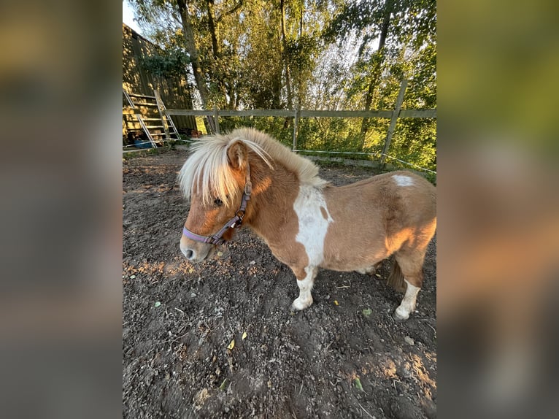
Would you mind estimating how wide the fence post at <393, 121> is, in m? 0.083 m
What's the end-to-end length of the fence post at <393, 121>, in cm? 132.1 cm
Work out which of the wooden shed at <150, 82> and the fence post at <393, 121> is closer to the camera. The fence post
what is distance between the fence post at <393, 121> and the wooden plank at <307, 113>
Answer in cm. 129.2 cm
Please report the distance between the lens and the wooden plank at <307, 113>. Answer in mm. 3850 mm
